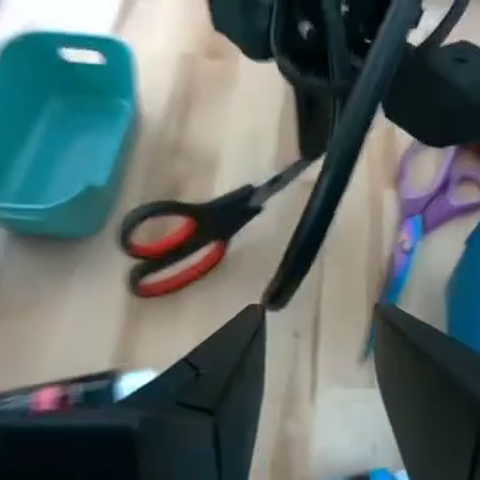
Moving the small green bin @ (x=34, y=155) toward the red-and-black-handled scissors: is that a move to the left or to the right in this view?
Answer: right
Advancing 300 mm: do the gripper fingertips pass the small green bin @ (x=34, y=155)?
Answer: yes
